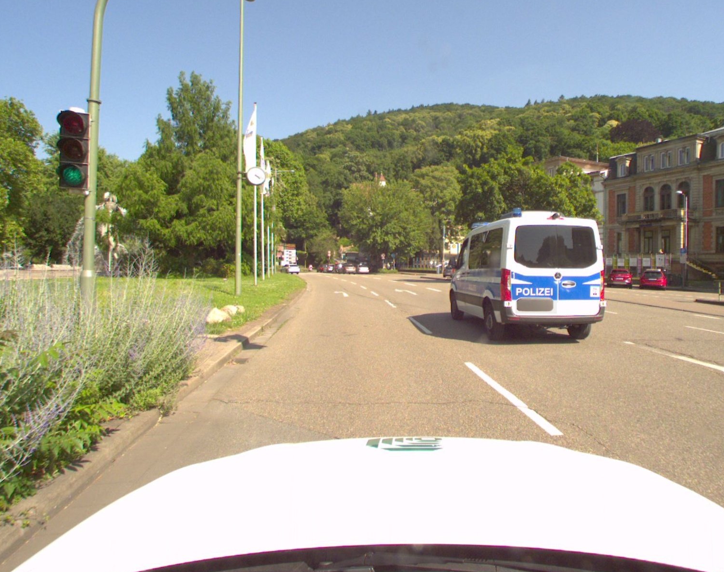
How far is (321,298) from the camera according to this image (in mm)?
20375

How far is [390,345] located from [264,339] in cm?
276

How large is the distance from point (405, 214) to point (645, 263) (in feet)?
116

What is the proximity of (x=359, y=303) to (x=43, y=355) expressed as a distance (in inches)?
569

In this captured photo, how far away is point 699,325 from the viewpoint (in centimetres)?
1115

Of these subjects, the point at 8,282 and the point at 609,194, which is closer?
the point at 8,282

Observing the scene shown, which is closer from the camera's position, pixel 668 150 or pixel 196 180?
pixel 196 180

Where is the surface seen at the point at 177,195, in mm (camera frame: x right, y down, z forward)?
(-13289, -6614, 34884)

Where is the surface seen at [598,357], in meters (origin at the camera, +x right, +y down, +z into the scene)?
(3.71, 1.09, 7.07)

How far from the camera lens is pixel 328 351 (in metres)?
8.01

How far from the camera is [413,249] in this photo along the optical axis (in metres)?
76.1

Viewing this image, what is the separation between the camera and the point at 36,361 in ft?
10.1

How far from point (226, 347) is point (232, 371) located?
58.5 inches

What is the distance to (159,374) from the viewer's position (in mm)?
5263

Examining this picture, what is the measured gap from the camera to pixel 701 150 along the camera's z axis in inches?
1566

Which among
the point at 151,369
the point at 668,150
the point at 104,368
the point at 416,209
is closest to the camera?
the point at 104,368

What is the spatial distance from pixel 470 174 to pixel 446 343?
2731 cm

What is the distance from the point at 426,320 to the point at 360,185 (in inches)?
2524

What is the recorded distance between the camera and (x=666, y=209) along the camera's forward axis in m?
40.7

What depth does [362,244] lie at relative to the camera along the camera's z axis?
7172cm

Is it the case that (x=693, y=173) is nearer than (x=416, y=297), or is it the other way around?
(x=416, y=297)

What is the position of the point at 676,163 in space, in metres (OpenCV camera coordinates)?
(30.10, -11.56, 41.67)

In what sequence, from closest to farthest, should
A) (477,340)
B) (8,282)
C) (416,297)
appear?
(8,282) < (477,340) < (416,297)
